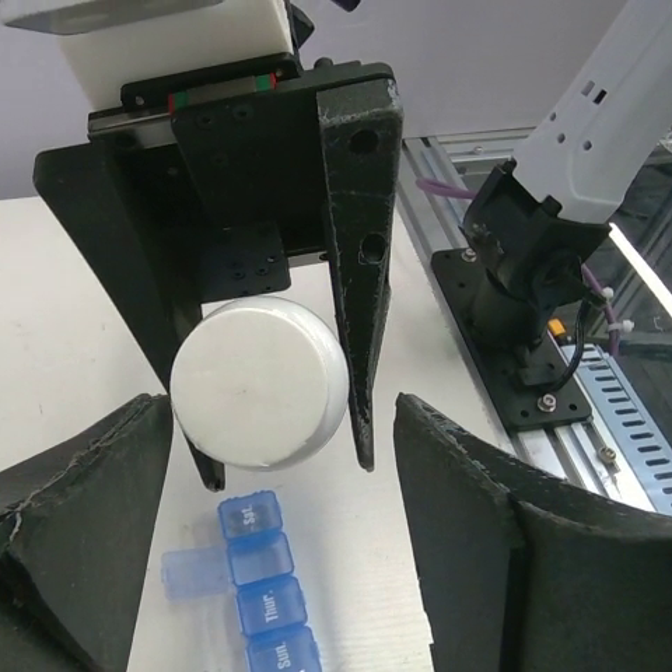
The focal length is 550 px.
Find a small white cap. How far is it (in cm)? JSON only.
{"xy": [258, 381], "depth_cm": 13.2}
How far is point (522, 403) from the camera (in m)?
0.425
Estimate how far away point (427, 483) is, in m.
0.114
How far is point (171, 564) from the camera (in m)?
0.325
